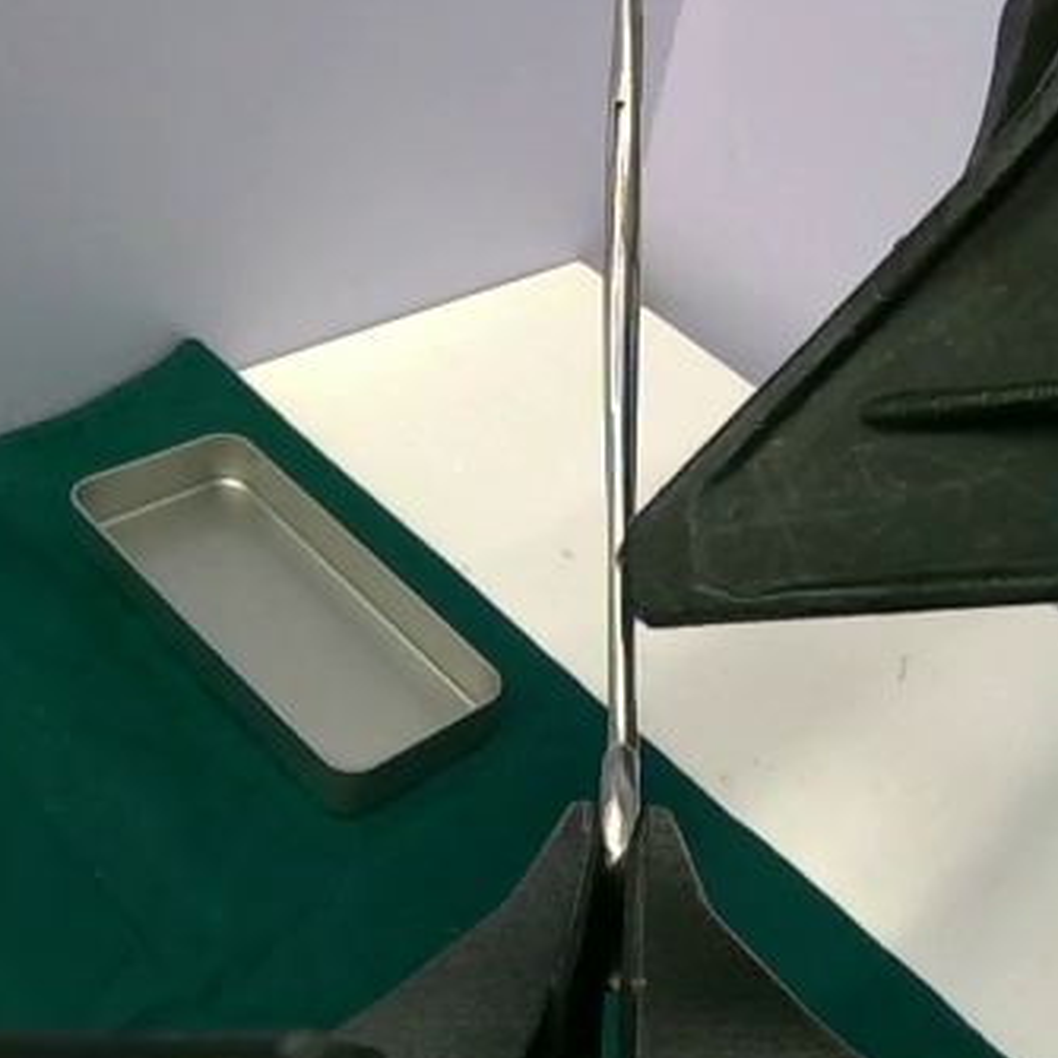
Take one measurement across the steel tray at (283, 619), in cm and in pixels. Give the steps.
Real size ~ 8.5 cm
Edges: (216, 657), (353, 535)
Apparent size = sqrt((353 - 216)**2 + (657 - 535)**2) = 183 px
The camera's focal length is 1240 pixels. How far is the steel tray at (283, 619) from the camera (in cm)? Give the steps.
Distance = focal length * real size / apparent size = 1240 * 8.5 / 183 = 57.6 cm
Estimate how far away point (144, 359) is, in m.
0.611
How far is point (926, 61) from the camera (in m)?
0.650
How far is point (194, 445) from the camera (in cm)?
57.9
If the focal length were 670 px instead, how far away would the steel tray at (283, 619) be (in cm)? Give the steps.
Distance = focal length * real size / apparent size = 670 * 8.5 / 183 = 31.1 cm
